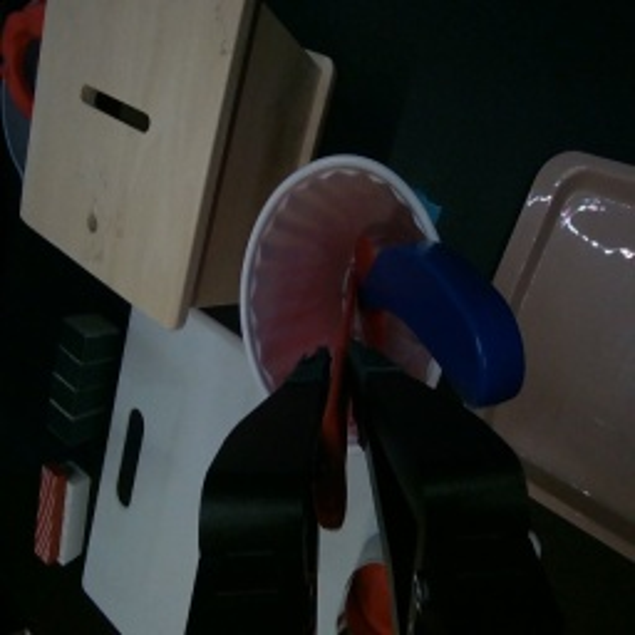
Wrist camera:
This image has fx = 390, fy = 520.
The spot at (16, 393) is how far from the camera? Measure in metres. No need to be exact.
The spot at (16, 393) sits about 0.47 metres away.
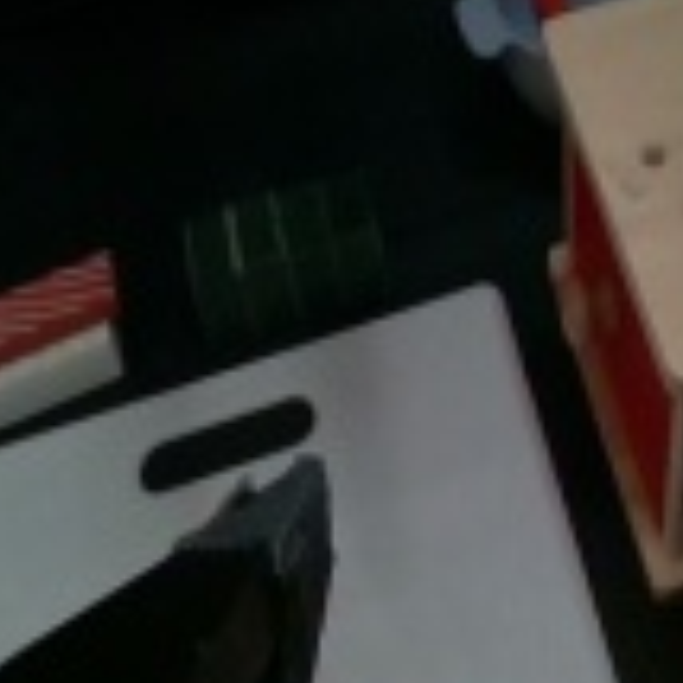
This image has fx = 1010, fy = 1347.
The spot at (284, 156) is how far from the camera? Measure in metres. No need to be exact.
The spot at (284, 156) sits about 0.57 metres away.
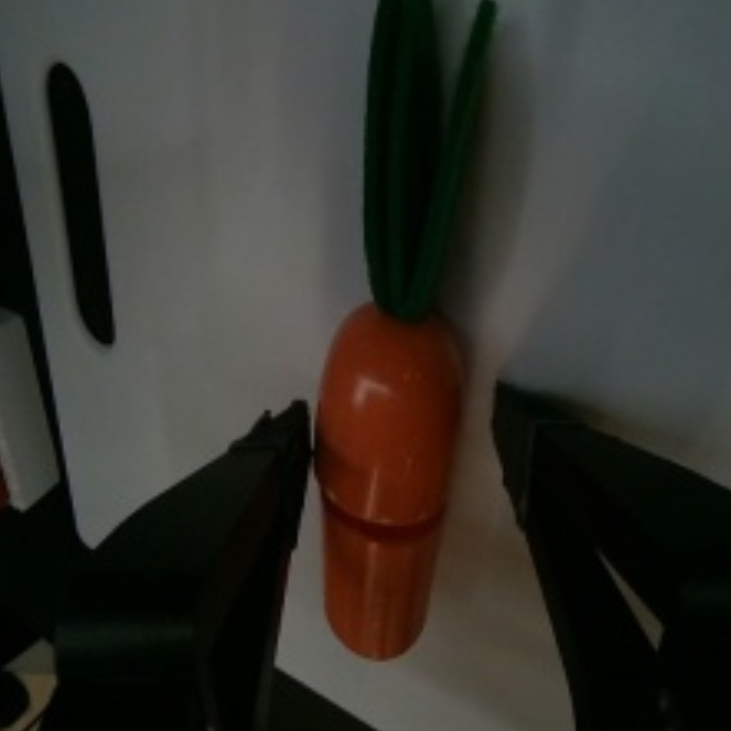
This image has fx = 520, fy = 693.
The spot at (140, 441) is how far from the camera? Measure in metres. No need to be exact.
The spot at (140, 441) sits about 0.23 metres away.
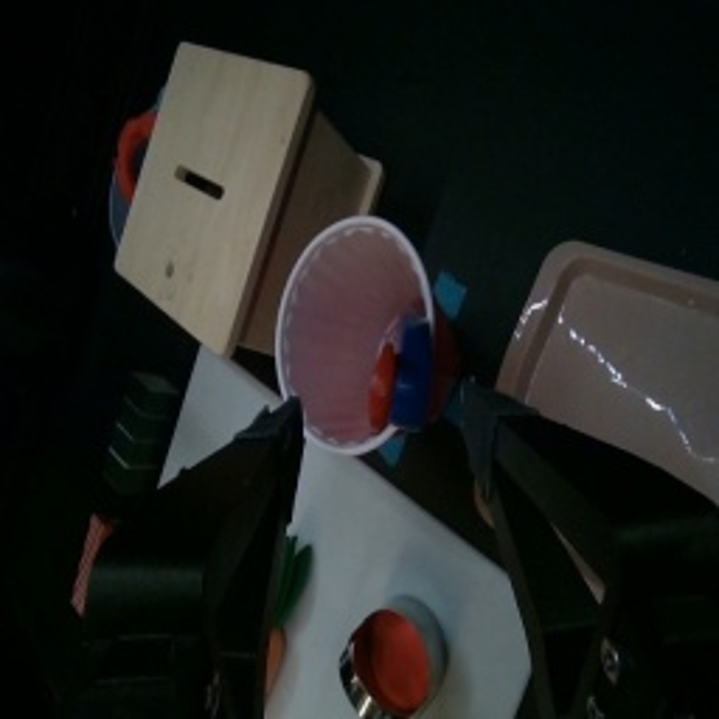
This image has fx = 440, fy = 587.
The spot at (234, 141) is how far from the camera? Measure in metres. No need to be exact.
The spot at (234, 141) sits about 0.31 metres away.
